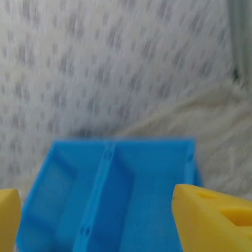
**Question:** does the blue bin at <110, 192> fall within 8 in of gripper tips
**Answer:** No

